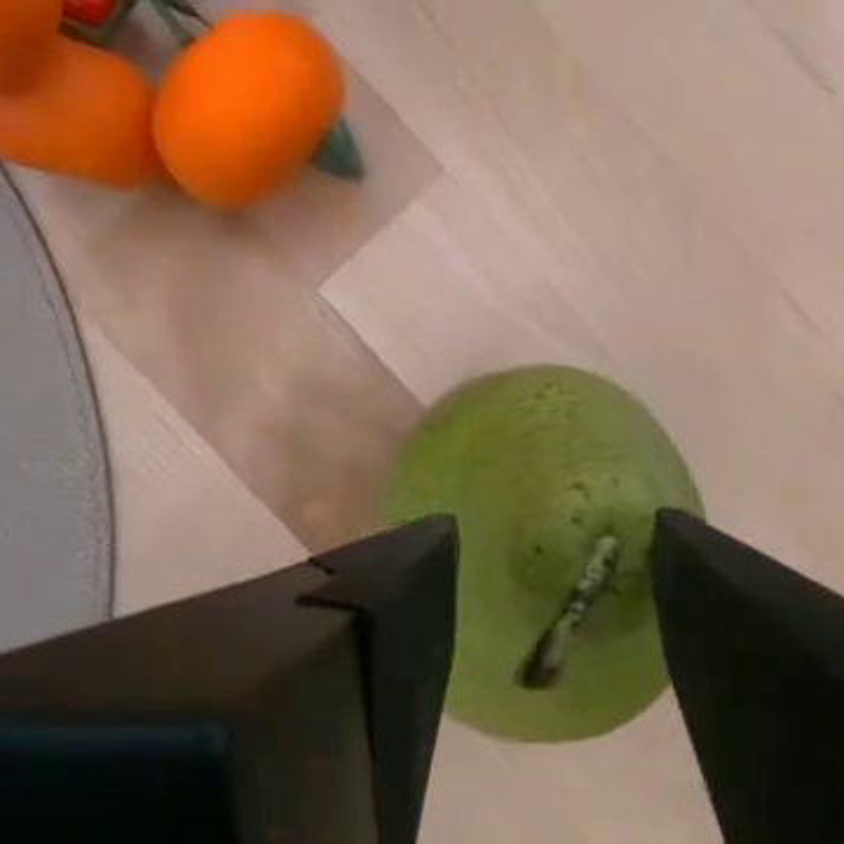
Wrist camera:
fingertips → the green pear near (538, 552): 2 millimeters
